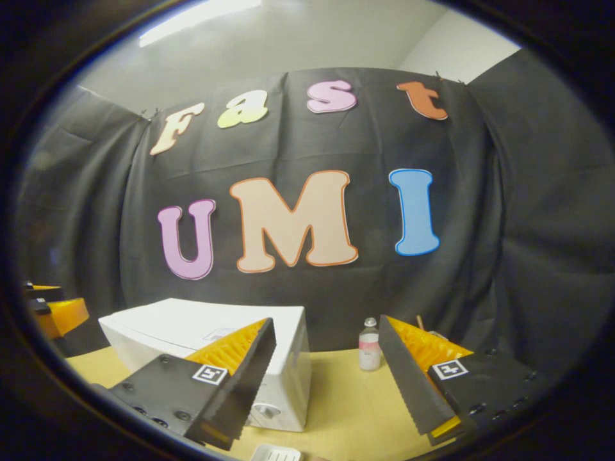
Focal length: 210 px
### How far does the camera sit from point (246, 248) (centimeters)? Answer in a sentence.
The z-distance from the camera to point (246, 248) is 59.8 centimeters.

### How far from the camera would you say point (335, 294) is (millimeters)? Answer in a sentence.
From where the picture was taken, point (335, 294) is about 565 millimeters away.

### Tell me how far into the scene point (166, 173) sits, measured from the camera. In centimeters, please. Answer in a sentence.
From the lens, point (166, 173) is about 67.8 centimeters away.

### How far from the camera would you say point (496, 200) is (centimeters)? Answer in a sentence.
From where the picture was taken, point (496, 200) is about 50.9 centimeters away.

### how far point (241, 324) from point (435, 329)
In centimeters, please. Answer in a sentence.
Taking depth into account, point (241, 324) and point (435, 329) are 63.7 centimeters apart.

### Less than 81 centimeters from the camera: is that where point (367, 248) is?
Yep.

